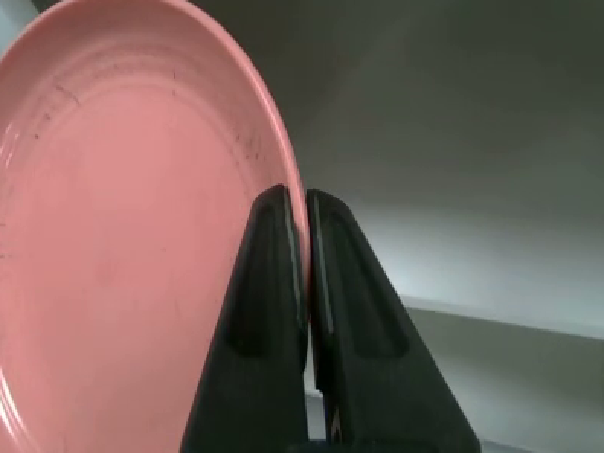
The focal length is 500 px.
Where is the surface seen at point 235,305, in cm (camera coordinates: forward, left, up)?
(8.9, 1.2, -1.4)

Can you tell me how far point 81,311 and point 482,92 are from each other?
50.2 centimetres

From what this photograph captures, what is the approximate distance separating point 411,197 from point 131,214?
0.355 metres

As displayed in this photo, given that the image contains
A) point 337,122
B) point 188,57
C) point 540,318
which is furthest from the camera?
point 337,122

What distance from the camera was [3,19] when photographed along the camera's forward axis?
25.6cm

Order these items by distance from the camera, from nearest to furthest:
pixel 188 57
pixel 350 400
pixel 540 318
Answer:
1. pixel 350 400
2. pixel 188 57
3. pixel 540 318

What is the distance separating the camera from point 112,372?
15.9cm

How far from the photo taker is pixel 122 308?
160 millimetres

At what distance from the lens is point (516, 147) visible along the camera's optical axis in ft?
1.622

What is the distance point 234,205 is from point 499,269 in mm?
330

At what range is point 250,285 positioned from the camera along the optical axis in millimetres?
93

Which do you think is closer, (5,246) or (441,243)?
(5,246)

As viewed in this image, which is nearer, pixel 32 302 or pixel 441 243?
pixel 32 302

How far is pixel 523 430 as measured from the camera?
60.8 centimetres

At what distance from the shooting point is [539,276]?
0.404 m

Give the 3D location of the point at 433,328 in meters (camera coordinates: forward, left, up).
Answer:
(0.697, -0.177, -0.139)

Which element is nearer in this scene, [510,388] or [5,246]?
[5,246]

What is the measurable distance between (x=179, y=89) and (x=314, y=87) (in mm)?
477

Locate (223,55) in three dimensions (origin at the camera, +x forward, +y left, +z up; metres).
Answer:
(0.129, 0.021, 0.045)

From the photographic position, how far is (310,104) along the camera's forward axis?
1.928ft

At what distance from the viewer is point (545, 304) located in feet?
1.285

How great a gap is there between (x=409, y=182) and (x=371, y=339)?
1.366ft

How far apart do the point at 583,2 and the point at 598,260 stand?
1.250ft
